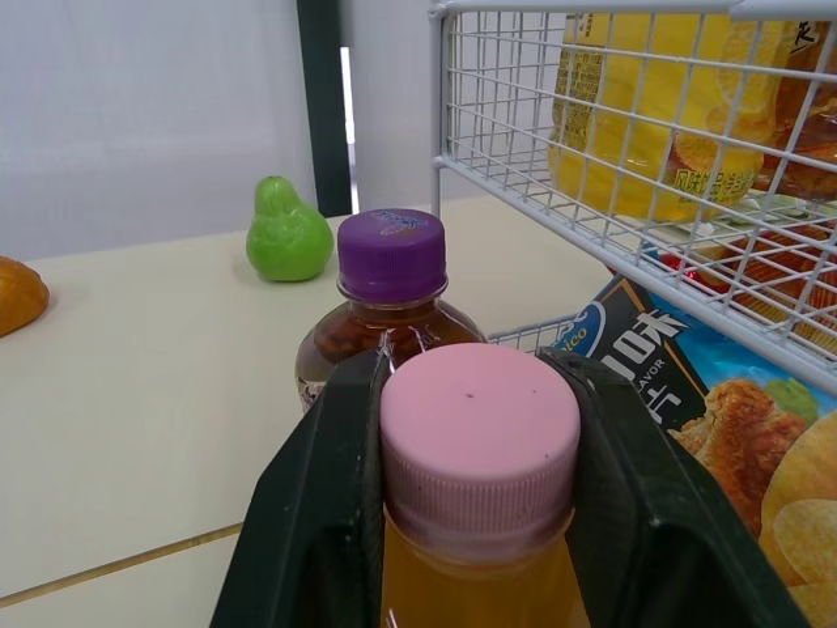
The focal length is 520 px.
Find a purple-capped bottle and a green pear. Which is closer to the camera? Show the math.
Purple-capped bottle: at (392, 257), depth: about 13.0 cm
Green pear: at (289, 232), depth: about 42.3 cm
Compare the depths: 13.0 < 42.3
Closer: purple-capped bottle
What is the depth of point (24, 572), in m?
0.214
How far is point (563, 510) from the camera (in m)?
0.074
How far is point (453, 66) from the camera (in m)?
0.196
